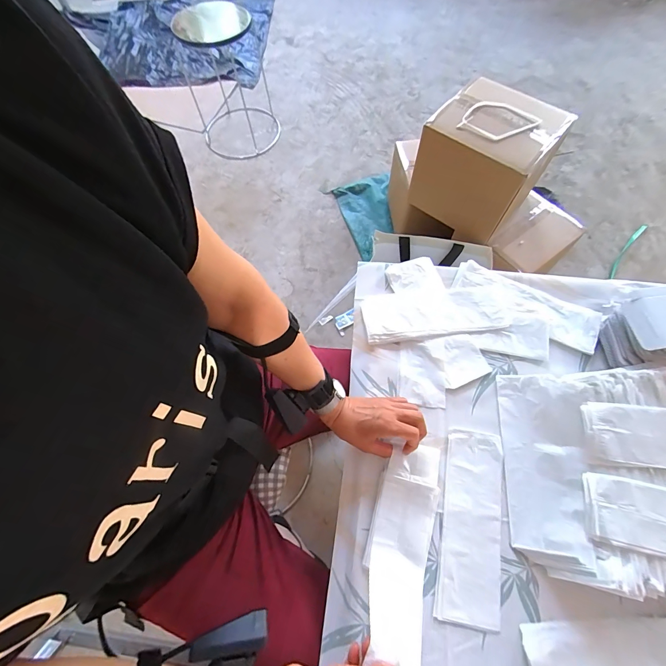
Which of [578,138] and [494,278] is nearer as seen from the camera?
[494,278]

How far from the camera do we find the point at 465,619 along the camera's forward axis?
0.44 metres

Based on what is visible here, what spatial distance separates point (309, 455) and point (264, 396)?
647mm

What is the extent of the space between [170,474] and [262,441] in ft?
0.62

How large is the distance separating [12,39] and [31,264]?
99mm

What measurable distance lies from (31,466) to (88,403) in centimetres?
3.6

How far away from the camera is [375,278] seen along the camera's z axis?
0.67 meters

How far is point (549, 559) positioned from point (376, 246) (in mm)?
849

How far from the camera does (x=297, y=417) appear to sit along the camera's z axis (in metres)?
0.48

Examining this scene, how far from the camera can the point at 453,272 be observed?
651 mm

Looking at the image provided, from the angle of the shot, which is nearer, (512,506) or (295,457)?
(512,506)

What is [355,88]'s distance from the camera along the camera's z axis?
5.683 feet

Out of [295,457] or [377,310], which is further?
[295,457]

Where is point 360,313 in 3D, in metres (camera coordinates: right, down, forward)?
(0.051, -0.036, 0.625)

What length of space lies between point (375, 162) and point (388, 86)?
556 millimetres

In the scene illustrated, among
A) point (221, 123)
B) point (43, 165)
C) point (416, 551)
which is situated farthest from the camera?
point (221, 123)

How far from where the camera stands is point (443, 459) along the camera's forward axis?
0.52 metres

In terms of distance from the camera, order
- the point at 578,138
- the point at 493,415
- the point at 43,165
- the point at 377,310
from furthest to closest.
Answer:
the point at 578,138 → the point at 377,310 → the point at 493,415 → the point at 43,165

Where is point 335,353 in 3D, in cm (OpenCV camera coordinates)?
(0.4, 4.0, 66.1)

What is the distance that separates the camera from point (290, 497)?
101.2 centimetres

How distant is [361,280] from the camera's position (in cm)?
66.8

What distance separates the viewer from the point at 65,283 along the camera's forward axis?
0.17 metres

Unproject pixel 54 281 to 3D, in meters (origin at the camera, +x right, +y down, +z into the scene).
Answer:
(-0.136, -0.025, 0.162)
